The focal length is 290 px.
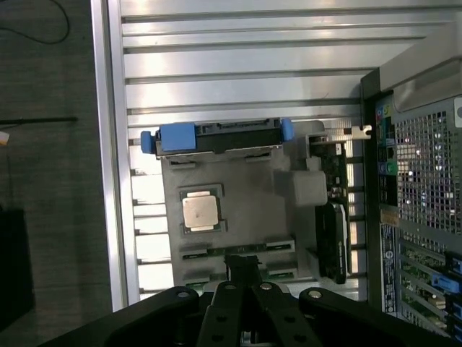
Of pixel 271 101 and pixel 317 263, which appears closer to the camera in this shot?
pixel 317 263

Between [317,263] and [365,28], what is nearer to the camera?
[317,263]

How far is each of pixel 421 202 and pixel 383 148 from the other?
8.8cm

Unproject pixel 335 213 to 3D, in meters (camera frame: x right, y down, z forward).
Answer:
(0.112, 0.039, 0.304)

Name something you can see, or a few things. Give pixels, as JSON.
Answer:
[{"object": "thin black cord", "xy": [33, 39]}]

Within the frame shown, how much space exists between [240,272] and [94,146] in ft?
3.981

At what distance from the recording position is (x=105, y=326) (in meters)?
0.078

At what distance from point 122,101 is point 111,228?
0.169 metres

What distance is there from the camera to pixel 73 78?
1.177 metres

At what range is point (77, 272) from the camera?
47.36 inches

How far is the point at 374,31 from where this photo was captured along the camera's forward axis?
38.4 centimetres

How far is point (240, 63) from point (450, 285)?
0.333m

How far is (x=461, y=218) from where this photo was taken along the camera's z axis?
244mm

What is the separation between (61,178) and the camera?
1.191m

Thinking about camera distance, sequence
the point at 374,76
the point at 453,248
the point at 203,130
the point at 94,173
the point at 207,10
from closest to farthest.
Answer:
the point at 203,130 → the point at 453,248 → the point at 374,76 → the point at 207,10 → the point at 94,173

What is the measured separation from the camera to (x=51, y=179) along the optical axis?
119.2cm

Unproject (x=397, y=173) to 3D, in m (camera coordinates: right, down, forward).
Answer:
(0.195, -0.004, 0.328)

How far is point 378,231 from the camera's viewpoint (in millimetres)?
373
